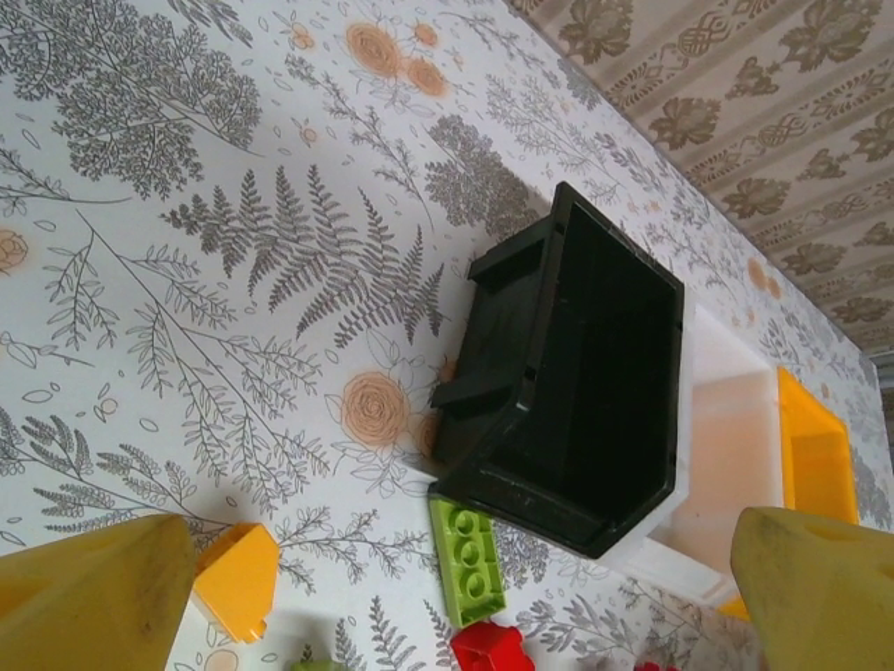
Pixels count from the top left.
Q1. If a scanner moves across this frame left to right, which of the orange brick @ x=238, y=580 or the long green brick @ x=474, y=558 gets scanned earlier?
A1. The orange brick.

Q2. If this image were displayed mirrored, would the part of the black bin @ x=587, y=378 show up on the right or left half?
A2. Left.

Q3. Asked which side of the orange brick @ x=238, y=580 the long green brick @ x=474, y=558 is on, which answer would be a lie, left or right?
A3. Left.

